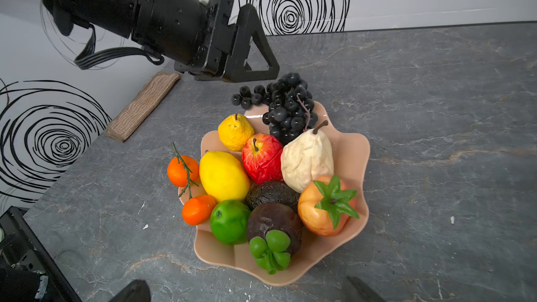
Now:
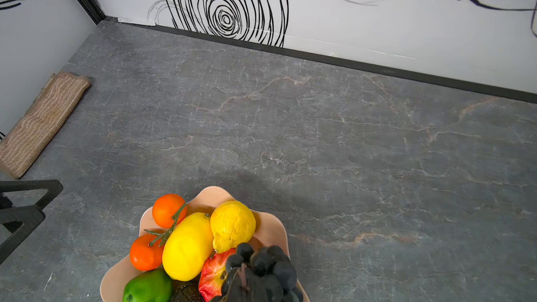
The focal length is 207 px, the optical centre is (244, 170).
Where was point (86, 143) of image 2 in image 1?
[175, 113]
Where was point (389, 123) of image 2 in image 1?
[473, 60]
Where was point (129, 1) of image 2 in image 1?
hidden
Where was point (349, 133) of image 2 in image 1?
[426, 74]
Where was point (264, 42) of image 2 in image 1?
[325, 30]
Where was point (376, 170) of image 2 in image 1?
[465, 98]
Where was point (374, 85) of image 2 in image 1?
[448, 35]
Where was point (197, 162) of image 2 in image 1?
hidden
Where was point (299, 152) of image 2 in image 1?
[371, 95]
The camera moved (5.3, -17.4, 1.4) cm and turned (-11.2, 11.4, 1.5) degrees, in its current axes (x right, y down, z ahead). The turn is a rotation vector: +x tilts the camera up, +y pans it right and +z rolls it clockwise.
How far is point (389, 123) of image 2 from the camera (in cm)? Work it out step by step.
In image 1: (473, 60)
Lens distortion: small, but non-square pixels can throw off triangulation
Depth ~ 35.5 cm
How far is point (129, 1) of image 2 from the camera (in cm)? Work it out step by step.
In image 1: hidden, so can't triangulate
Depth ~ 56.1 cm
